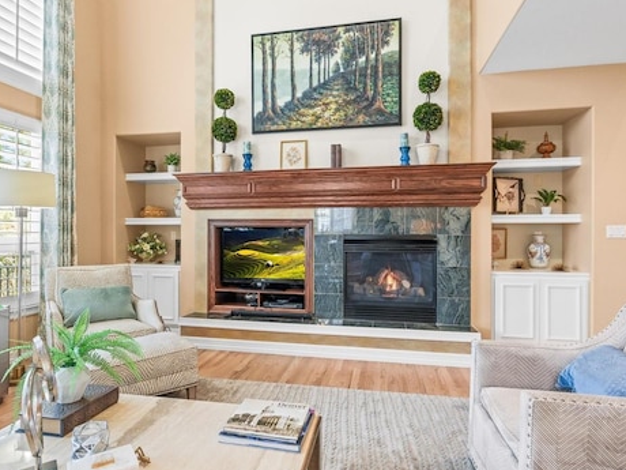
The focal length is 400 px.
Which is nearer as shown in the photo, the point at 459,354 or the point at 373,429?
the point at 373,429

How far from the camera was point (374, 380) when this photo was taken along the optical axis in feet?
10.6

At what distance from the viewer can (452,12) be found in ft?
12.8

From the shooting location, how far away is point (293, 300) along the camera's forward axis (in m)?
4.32

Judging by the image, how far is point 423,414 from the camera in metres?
2.63

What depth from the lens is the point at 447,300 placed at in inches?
155

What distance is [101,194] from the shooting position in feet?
15.1

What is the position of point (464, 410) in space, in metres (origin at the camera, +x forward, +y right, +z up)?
(2.71, 1.01, -1.17)

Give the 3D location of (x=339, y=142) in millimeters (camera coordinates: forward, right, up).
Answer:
(4155, 276, 980)

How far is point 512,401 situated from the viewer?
1741 millimetres

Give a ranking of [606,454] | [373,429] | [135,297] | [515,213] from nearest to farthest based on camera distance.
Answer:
1. [606,454]
2. [373,429]
3. [135,297]
4. [515,213]

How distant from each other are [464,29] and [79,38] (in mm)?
4087

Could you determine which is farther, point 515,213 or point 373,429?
point 515,213

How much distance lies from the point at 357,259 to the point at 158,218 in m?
2.39

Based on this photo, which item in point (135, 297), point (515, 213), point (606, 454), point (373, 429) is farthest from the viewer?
point (515, 213)

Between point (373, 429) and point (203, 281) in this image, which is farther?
point (203, 281)

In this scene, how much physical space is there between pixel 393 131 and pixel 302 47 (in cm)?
135

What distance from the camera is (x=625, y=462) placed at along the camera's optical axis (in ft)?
4.13

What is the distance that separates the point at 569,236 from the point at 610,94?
1.39 meters

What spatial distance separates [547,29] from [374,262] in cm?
243

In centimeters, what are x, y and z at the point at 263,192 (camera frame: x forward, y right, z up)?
(411, -52, 45)

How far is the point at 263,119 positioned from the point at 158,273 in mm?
2114

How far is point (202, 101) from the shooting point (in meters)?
4.37
